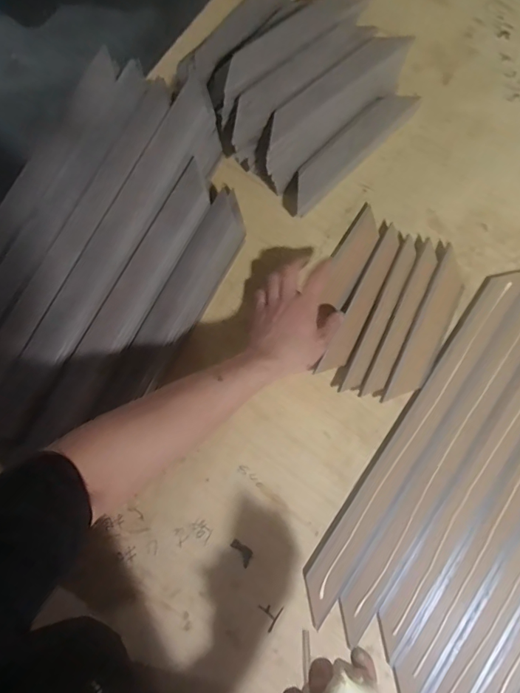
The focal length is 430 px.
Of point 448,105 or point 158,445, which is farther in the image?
point 448,105

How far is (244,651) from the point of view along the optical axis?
1.705 feet

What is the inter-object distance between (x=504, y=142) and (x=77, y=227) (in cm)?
58.7

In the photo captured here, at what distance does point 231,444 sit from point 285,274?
230 mm

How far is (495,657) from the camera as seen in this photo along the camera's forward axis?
496 mm

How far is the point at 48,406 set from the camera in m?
0.504

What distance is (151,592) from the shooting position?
540mm

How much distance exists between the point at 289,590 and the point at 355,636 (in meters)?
0.090

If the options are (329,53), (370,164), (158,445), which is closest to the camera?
(158,445)

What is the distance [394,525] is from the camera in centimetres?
52.5

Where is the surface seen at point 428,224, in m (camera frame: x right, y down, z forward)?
(0.233, -0.170, 0.598)

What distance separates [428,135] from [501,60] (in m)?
0.159

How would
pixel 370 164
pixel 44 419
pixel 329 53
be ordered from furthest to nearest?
pixel 370 164 > pixel 329 53 > pixel 44 419

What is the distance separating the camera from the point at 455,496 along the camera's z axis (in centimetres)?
52.6

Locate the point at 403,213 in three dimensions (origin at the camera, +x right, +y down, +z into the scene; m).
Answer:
(0.201, -0.186, 0.603)

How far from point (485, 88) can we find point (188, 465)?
677mm

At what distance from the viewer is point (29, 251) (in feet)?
1.726

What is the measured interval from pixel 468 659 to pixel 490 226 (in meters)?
0.540

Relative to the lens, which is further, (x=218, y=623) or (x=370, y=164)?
(x=370, y=164)

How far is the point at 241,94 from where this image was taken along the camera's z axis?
0.556m

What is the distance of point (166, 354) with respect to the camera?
541 millimetres

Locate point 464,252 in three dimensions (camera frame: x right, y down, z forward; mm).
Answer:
(279, -129, 588)
